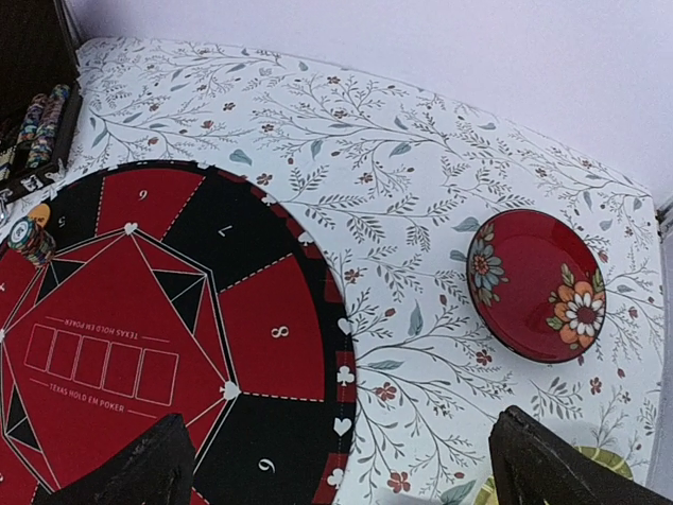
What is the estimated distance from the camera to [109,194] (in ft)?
1.187

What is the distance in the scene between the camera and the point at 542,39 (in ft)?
1.046

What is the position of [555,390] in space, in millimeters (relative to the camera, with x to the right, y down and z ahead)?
(198, 126, 269)

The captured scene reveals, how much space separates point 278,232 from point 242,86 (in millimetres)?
251

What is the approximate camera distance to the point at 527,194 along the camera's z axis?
0.372 meters

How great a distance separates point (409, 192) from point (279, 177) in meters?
0.137

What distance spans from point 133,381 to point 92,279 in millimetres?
119

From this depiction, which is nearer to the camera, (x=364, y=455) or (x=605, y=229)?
(x=364, y=455)

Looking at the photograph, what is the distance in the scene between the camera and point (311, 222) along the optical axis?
348 mm

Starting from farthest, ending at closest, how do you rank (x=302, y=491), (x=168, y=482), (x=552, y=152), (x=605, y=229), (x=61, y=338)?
1. (x=552, y=152)
2. (x=605, y=229)
3. (x=61, y=338)
4. (x=302, y=491)
5. (x=168, y=482)

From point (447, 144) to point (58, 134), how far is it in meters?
0.518

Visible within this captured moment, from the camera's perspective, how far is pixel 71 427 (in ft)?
0.792

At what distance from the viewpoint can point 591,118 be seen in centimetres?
36.5

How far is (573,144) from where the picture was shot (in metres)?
0.410

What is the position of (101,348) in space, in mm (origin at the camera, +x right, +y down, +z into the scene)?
(-218, 89, 279)

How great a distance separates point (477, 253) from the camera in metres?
0.317

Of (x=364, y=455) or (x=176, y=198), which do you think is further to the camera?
(x=176, y=198)

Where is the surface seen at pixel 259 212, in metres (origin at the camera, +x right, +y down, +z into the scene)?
(-0.076, -0.039, 0.349)

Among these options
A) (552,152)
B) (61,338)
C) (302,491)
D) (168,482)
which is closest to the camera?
(168,482)

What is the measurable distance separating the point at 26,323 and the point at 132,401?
0.552ft

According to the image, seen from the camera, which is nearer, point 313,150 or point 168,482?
point 168,482

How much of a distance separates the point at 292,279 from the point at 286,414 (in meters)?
0.116

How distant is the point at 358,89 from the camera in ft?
1.470
